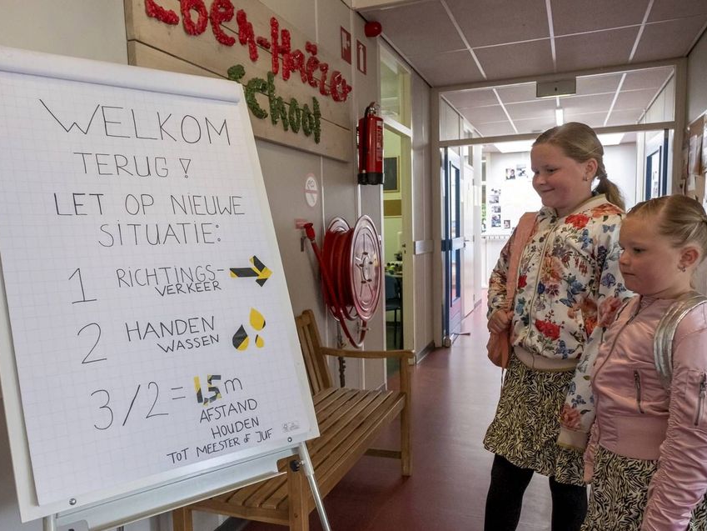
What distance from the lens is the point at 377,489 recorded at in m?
2.51

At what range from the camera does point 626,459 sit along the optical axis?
111 cm

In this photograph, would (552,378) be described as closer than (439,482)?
Yes

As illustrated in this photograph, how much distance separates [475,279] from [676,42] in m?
4.66

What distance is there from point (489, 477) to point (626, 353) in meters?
1.70

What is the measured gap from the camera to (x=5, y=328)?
0.99 meters

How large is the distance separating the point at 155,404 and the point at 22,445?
0.25m

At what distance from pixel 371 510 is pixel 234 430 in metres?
1.35

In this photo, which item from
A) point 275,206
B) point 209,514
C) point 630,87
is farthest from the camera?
point 630,87

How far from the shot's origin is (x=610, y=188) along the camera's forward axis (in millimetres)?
1475

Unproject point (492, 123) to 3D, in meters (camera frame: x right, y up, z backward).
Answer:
(1.85, 1.88, -6.89)

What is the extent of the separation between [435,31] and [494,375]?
2737mm

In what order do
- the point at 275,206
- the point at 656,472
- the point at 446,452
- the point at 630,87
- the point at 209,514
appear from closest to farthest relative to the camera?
the point at 656,472 < the point at 209,514 < the point at 275,206 < the point at 446,452 < the point at 630,87

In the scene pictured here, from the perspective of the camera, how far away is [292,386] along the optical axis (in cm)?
136

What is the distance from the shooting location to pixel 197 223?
51.1 inches

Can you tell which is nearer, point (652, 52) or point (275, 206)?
point (275, 206)

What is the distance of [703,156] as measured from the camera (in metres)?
3.78

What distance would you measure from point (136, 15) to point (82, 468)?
1336mm

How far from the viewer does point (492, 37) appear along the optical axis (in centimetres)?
383

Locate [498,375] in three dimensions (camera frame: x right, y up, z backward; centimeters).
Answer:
(122, -92, -435)

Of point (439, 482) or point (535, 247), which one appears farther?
point (439, 482)

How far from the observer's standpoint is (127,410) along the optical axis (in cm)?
110

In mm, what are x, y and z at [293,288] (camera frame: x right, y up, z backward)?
(-299, -116, -2587)
